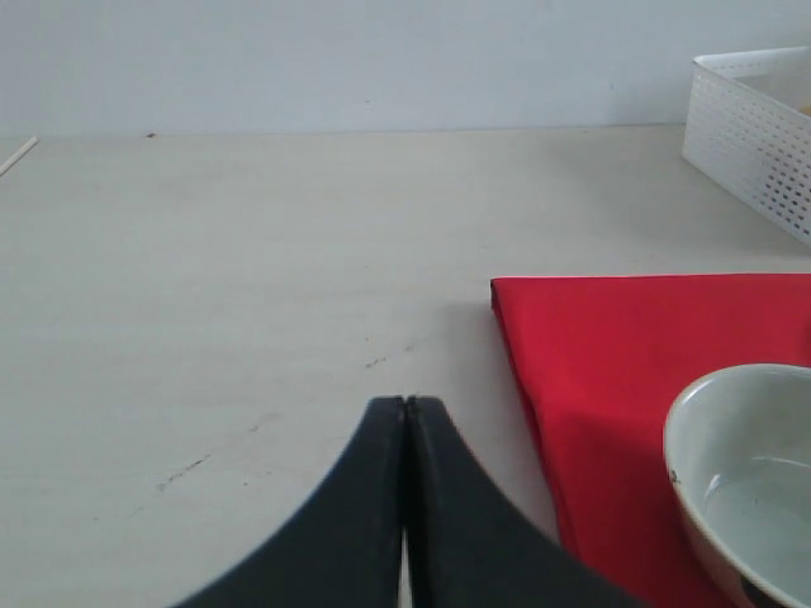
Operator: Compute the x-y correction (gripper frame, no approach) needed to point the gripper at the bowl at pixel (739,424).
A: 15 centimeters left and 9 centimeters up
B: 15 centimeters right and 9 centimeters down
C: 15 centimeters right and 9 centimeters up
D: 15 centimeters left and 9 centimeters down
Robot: B
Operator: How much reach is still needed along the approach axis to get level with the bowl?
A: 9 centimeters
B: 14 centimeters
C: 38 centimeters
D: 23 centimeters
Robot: B
